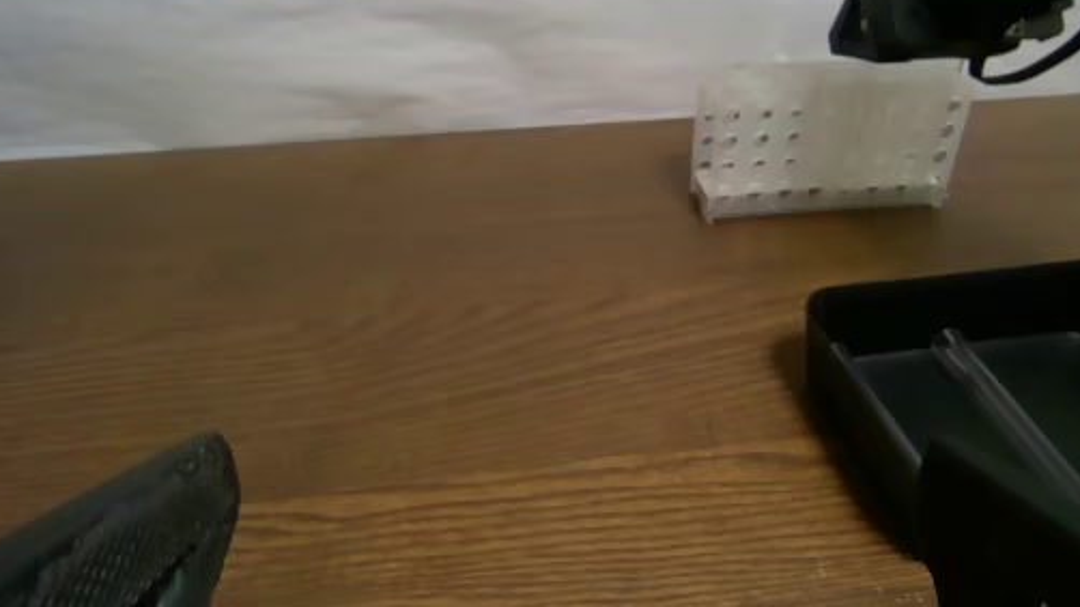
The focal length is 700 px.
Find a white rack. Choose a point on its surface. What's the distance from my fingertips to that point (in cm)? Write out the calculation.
Where the fingertips would meet: pixel (572, 479), depth ≈ 9.6 cm
White rack: pixel (827, 134), depth ≈ 47.6 cm
Forward = object depth - fingertip depth = 47.6 - 9.6 = 38.0 cm
Right of the fingertips ≈ 17.5 cm
Down from the fingertips ≈ -9.5 cm
Total distance = √(forward² + right² + down²) = √(38.0² + 17.5² + (-9.5)²) = 42.9 cm
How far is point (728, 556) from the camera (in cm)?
27.3
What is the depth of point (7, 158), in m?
0.60
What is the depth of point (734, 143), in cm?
47.2
